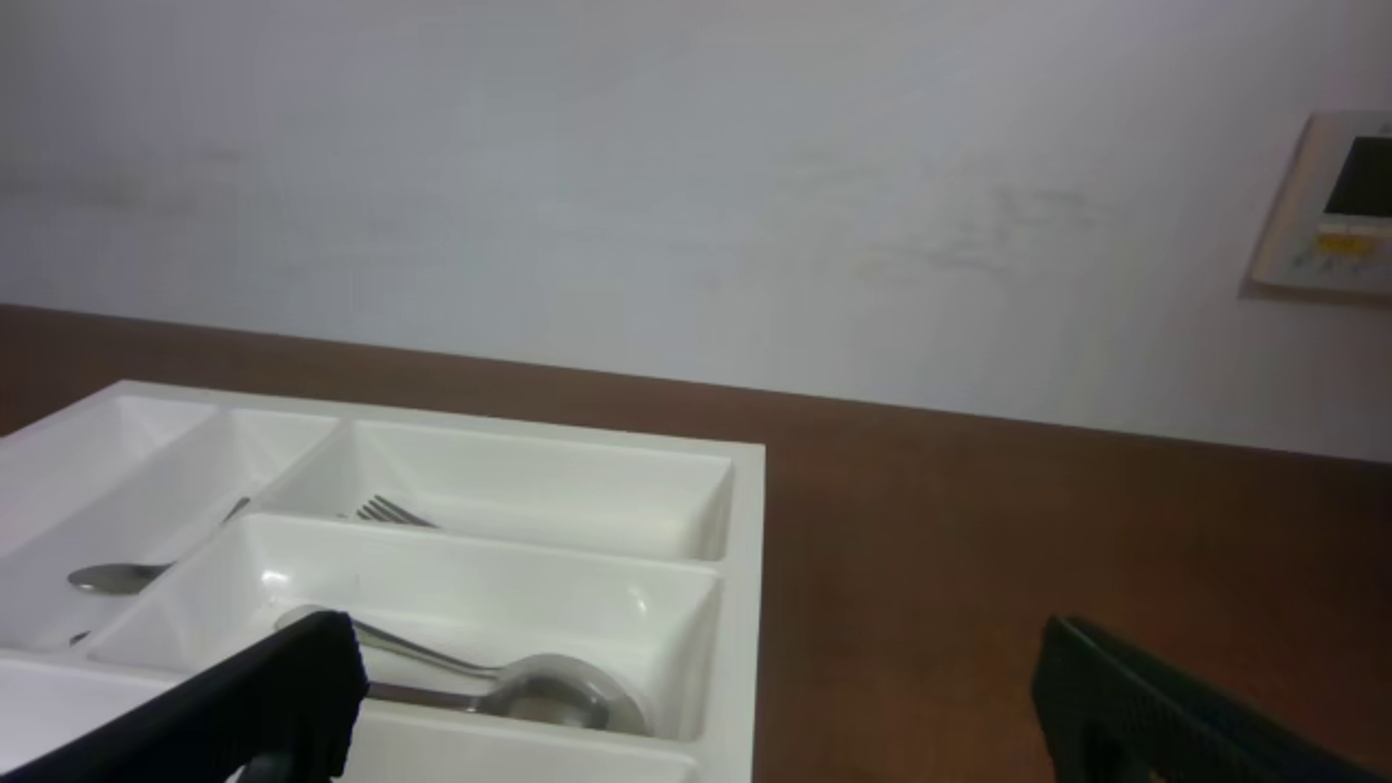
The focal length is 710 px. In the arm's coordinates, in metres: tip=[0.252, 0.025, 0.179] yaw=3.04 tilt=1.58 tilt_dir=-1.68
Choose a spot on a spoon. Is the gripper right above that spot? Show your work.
Spoon: at (553, 688)
Going straight down, the gripper lands: below the picture
Gap right in the picture ≈ -0.049 m
Gap up in the picture ≈ 0.157 m
Picture right, in the arm's axes = (cos(yaw), sin(yaw)) = (cos(3.04), sin(3.04)) = (-0.995, 0.101)
Picture up, in the arm's axes = (-sin(yaw), cos(yaw)) = (-0.101, -0.995)
Move = gap right × picture right + gap up × picture up = -0.049 × (-0.995, 0.101) + 0.157 × (-0.101, -0.995) = (0.033, -0.161) m
Target = tip + move = (0.252, 0.025) + (0.033, -0.161) = (0.285, -0.136) m
Length of the move = √(0.033² + (-0.161)²) = 0.164 m
Lined up (within 0.02 m)? 0.164 ≥ 0.02, so no
